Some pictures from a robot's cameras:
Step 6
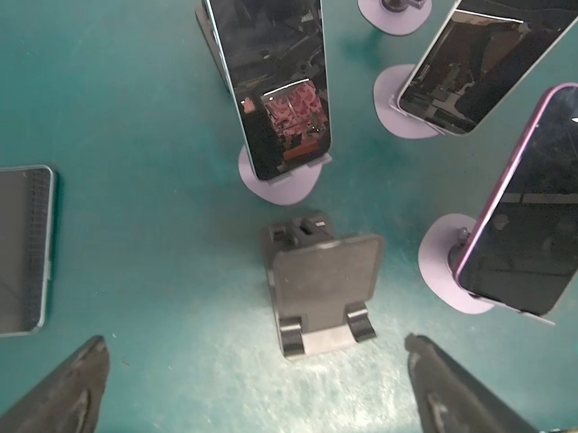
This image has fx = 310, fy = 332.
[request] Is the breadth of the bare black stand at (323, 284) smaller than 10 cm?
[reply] yes
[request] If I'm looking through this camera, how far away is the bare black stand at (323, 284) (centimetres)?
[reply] ~19.9 cm
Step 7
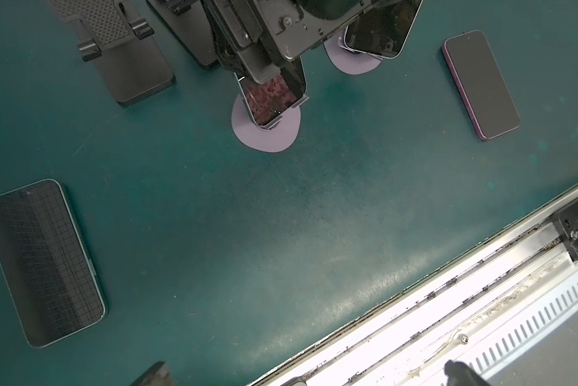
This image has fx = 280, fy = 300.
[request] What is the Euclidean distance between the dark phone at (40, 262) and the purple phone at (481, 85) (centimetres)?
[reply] ~57.3 cm
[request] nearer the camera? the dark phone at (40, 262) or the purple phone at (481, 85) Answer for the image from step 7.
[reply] the dark phone
